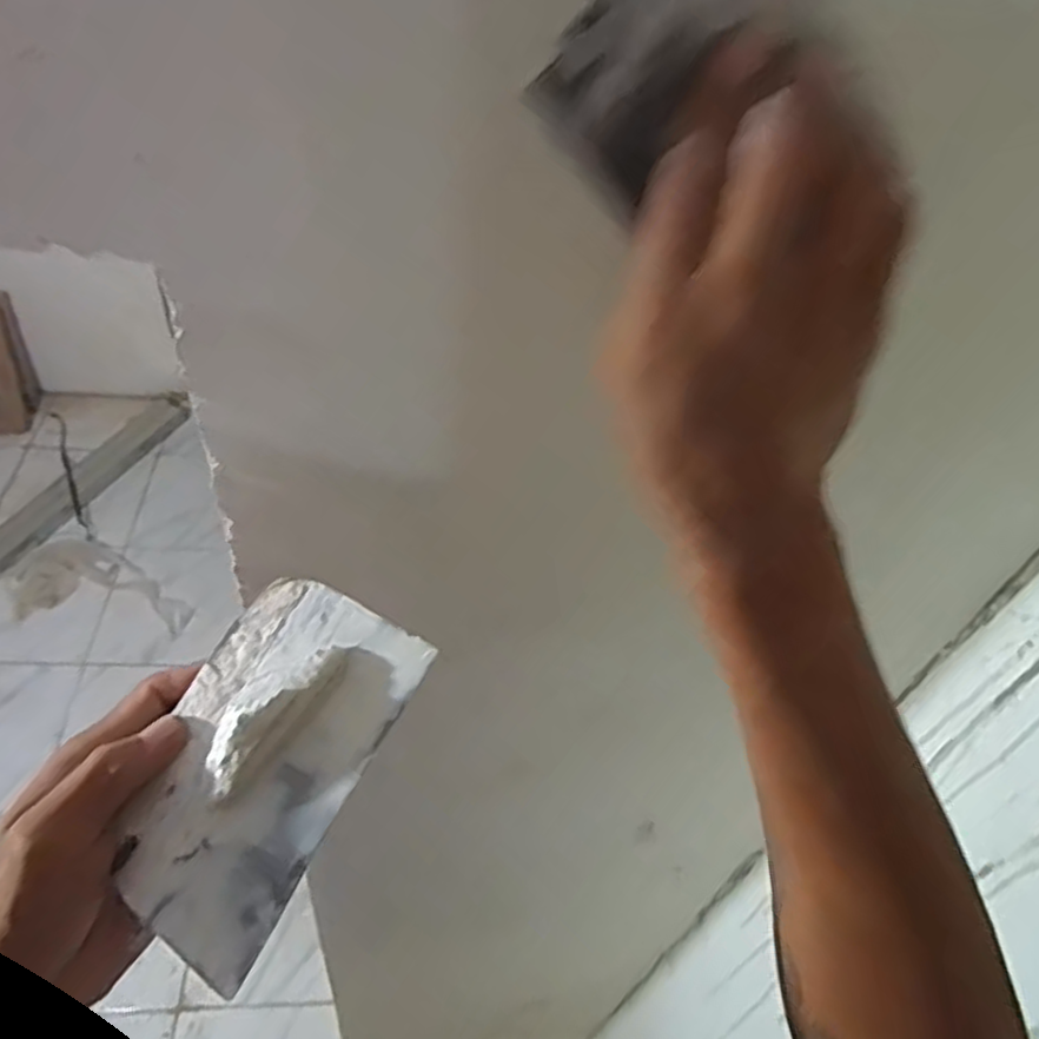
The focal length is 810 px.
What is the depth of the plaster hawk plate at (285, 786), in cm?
31.9
